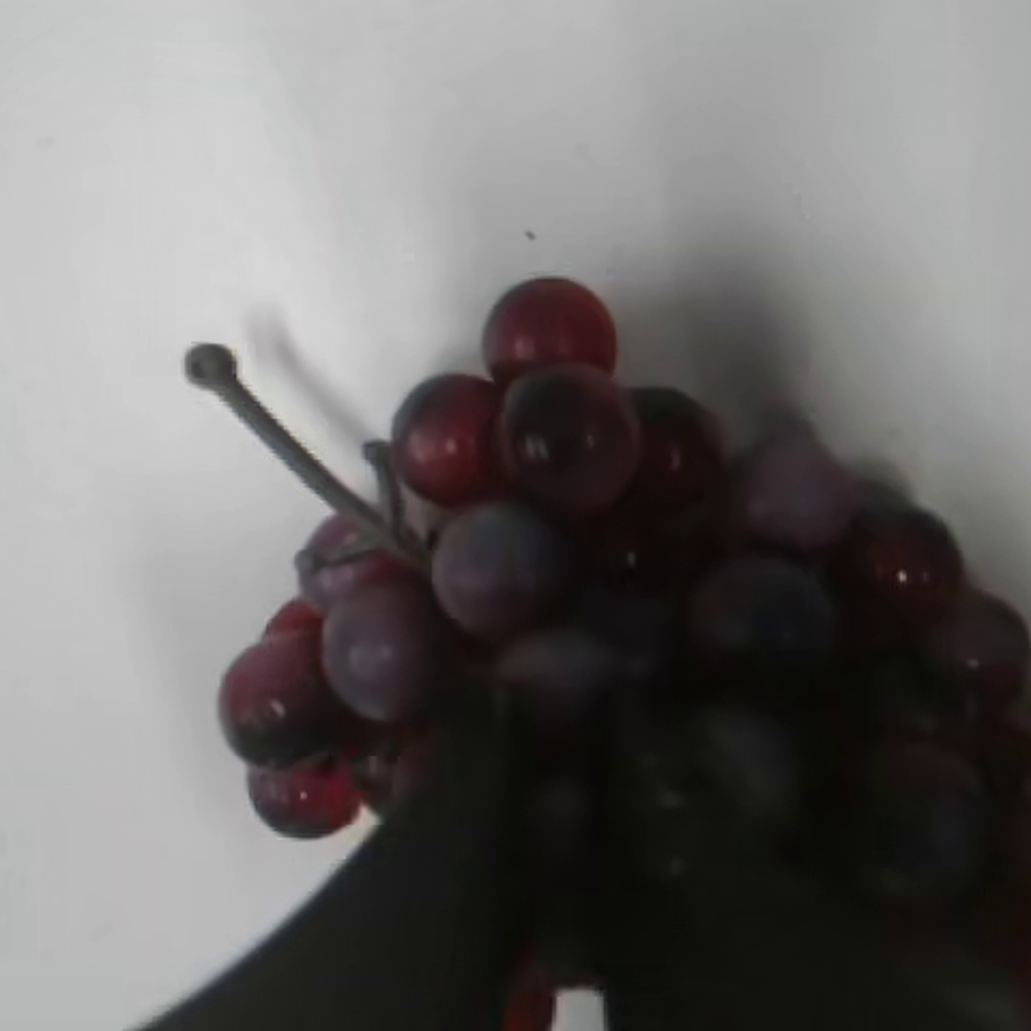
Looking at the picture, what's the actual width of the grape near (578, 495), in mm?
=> 17
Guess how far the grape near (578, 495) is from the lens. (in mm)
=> 121
